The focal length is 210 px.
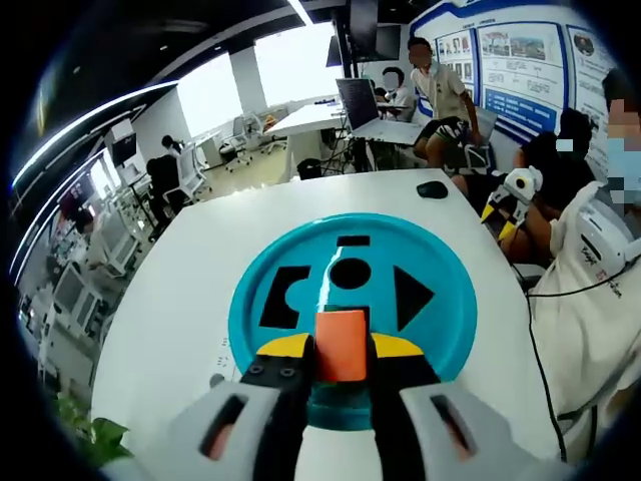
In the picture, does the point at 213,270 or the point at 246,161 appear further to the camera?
the point at 246,161

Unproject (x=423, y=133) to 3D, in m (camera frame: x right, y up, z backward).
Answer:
(0.386, 0.478, -0.775)

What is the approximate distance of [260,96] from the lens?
3.525 m

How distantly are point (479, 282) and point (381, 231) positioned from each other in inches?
11.68

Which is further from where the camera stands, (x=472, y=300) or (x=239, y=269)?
(x=239, y=269)

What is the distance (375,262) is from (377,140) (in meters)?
0.668

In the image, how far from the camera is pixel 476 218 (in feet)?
1.557

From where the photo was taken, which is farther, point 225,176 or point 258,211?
point 225,176

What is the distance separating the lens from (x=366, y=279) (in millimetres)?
169

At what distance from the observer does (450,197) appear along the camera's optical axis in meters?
0.559

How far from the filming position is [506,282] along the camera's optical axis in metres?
0.327

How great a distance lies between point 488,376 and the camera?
216 mm

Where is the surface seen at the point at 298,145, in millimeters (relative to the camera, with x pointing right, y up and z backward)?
(-474, 1275, -2533)

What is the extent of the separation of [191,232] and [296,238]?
65.5 cm

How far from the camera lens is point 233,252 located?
1.727ft

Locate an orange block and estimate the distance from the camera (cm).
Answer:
[343, 345], 10.8 cm

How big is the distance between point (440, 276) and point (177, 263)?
0.700 m

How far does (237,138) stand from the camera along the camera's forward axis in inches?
136.55

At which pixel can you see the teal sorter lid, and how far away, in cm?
(270,268), 19.3 cm
